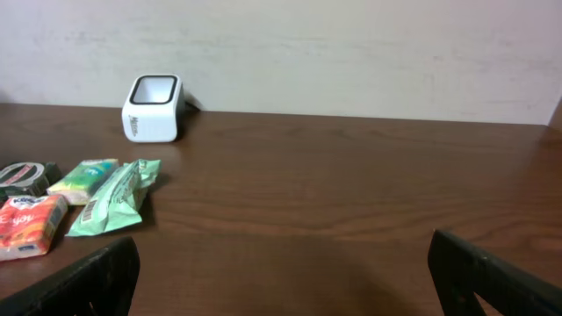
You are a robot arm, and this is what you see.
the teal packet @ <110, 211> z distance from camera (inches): 11.7
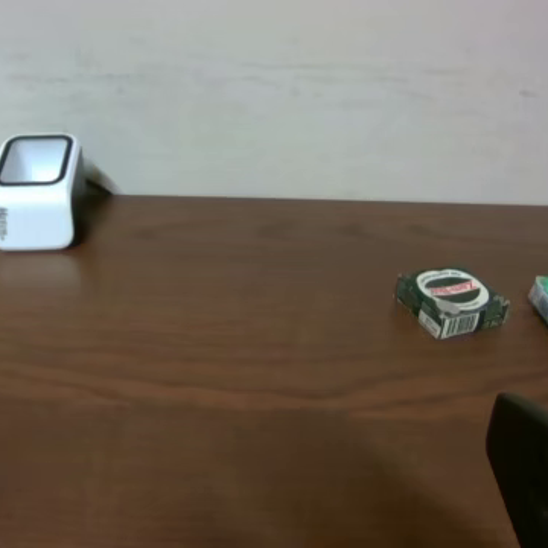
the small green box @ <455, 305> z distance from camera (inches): 14.9
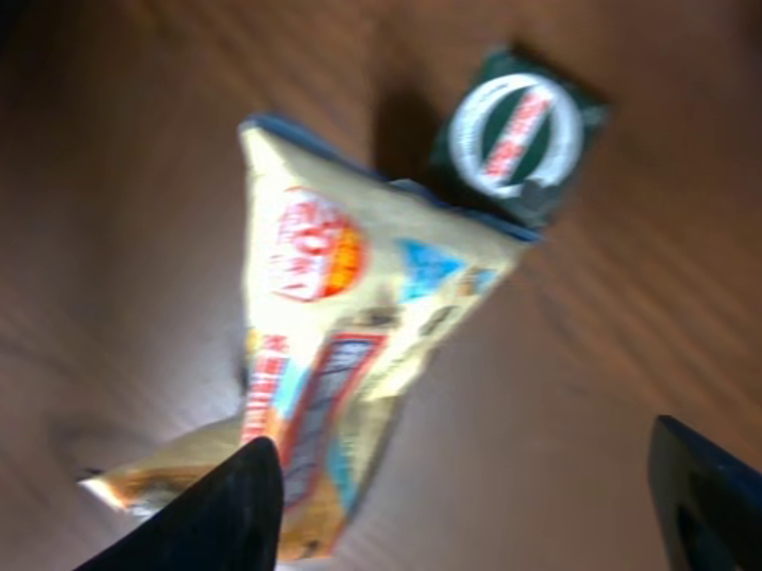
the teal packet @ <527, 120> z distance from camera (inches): 9.4
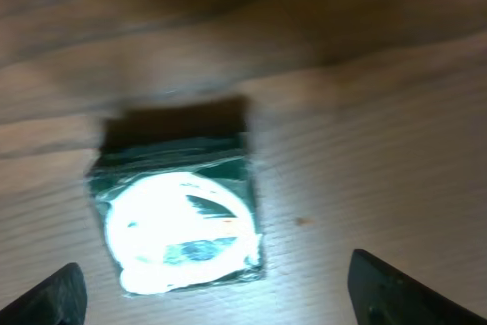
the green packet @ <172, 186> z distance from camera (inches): 4.5
